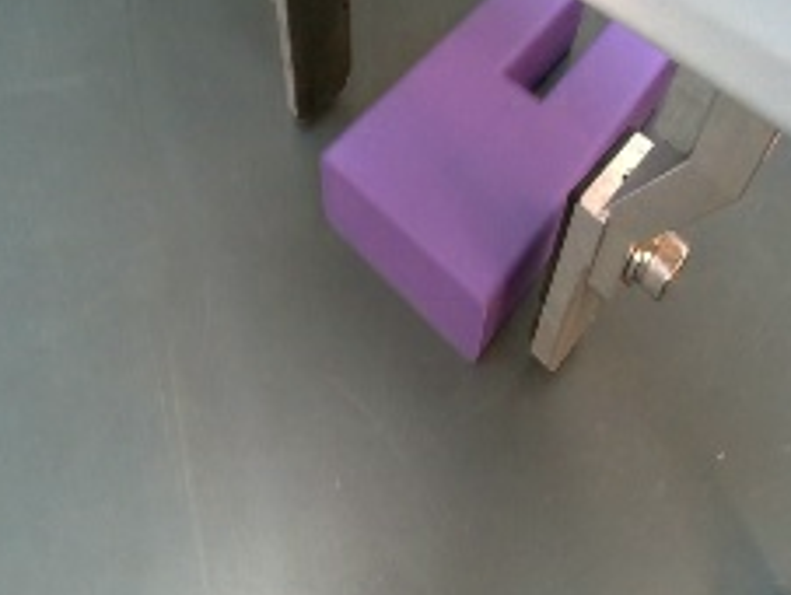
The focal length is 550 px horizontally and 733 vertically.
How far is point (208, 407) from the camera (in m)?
0.13
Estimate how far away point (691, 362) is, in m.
0.14
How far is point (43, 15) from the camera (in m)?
0.19
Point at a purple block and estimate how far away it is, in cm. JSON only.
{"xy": [456, 187], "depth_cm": 13.3}
